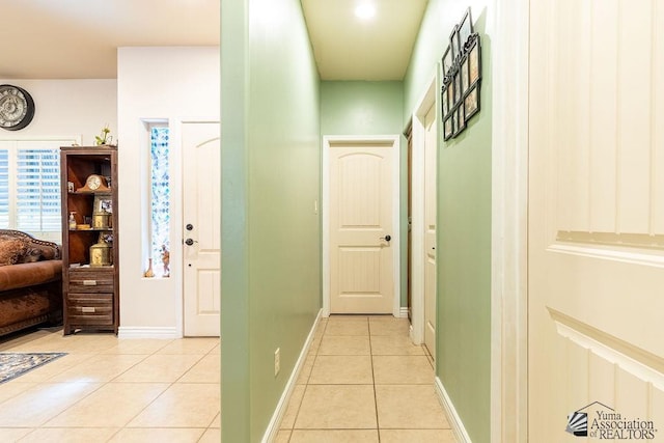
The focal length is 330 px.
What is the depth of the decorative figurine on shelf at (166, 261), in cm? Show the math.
Edge pixels: (164, 244), (164, 277)
Physical size ≈ 33.7 cm
Size in pixels = 277 - 244 = 33 px
Depth = focal length · physical size / size in pixels = 330 · 33.7 / 33 = 337.0 cm
